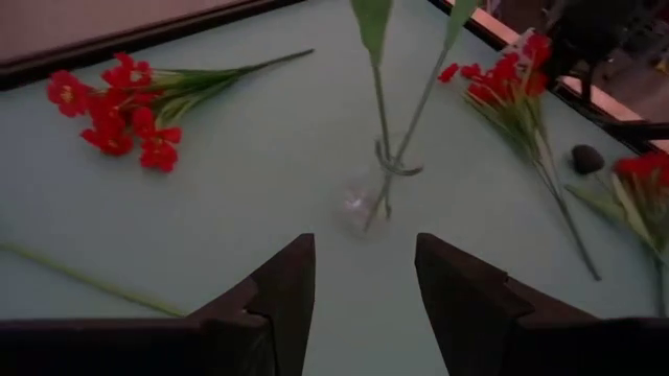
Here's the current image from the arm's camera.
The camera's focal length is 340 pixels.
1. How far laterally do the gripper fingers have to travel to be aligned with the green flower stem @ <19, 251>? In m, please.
0.253 m left.
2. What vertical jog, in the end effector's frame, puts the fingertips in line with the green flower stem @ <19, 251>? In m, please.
0.075 m down.
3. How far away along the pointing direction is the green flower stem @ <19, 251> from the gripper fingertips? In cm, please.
12.8 cm.
